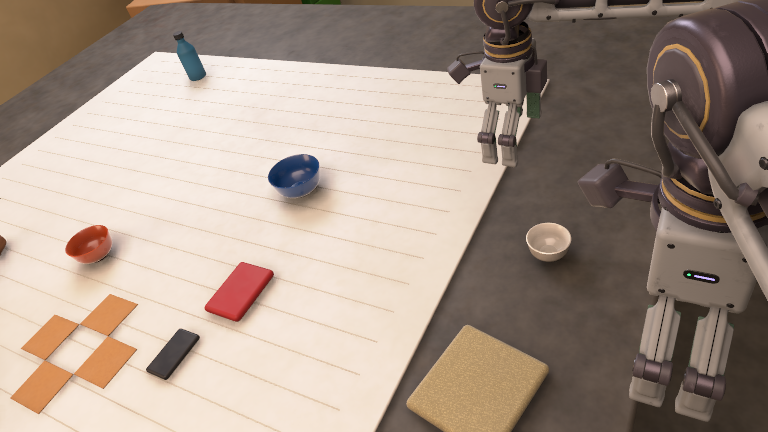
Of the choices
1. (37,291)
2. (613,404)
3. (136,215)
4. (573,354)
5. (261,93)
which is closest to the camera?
(613,404)

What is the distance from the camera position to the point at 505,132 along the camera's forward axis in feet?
2.551

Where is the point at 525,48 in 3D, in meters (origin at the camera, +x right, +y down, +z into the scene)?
(0.186, -0.220, 0.737)

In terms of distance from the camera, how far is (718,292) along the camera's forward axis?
13.28 inches

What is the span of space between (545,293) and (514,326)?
90 mm

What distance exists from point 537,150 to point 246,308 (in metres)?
0.729

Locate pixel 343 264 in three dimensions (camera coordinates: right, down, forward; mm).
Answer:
(-82, 99, 1139)

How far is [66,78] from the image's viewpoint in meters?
2.149

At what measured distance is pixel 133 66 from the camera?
6.900 ft

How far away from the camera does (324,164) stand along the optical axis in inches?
55.11

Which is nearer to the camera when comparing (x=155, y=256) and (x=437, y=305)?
(x=437, y=305)

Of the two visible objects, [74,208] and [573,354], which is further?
[74,208]

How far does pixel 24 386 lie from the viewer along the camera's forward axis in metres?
1.071

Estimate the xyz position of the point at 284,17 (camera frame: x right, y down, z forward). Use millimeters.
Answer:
(-382, -762, 2152)

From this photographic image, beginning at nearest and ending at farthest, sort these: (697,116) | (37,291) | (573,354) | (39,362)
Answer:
(697,116) < (573,354) < (39,362) < (37,291)

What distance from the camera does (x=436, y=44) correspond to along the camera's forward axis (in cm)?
175.1

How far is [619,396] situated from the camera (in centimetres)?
84.1

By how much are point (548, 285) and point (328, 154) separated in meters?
0.667

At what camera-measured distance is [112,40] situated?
92.30 inches

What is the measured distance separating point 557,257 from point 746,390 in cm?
98.1

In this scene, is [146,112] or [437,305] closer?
[437,305]

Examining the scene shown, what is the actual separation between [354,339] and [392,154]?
53.1cm

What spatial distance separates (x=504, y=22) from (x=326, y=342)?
0.619 m
